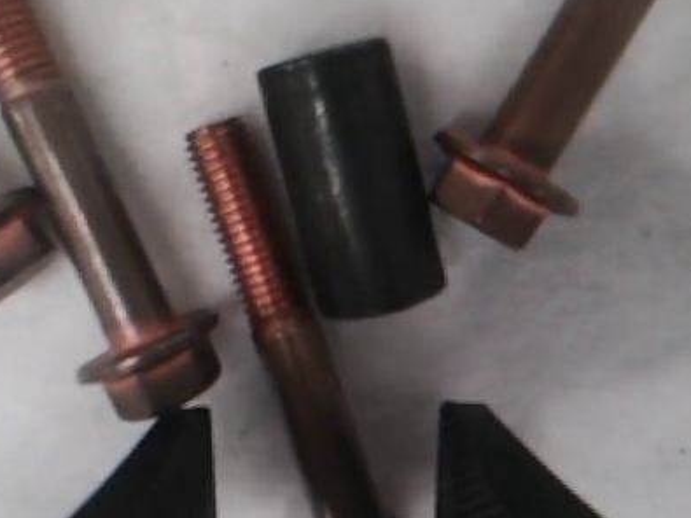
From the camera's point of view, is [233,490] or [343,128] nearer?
[343,128]

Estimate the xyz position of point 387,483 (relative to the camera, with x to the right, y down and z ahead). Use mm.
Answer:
(6, 34, 133)

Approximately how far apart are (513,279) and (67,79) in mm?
70

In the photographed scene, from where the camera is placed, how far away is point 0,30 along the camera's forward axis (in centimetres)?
10.9

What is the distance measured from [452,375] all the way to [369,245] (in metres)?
0.03

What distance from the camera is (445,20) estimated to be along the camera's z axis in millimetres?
120

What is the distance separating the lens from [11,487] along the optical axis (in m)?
0.13

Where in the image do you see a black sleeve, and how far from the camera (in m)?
[350,184], 0.108 m

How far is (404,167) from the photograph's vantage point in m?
0.11

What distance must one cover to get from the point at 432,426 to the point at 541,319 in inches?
0.90

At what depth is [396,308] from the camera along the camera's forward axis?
0.11m

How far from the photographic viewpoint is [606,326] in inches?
5.12

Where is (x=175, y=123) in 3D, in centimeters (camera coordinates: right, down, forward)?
(-2.4, -1.9, 12.2)

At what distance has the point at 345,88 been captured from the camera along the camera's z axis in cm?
10.5

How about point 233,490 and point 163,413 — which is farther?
point 233,490

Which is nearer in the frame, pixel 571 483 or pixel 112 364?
pixel 112 364

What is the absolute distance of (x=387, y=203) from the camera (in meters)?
0.11

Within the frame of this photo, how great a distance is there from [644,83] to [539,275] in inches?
1.21
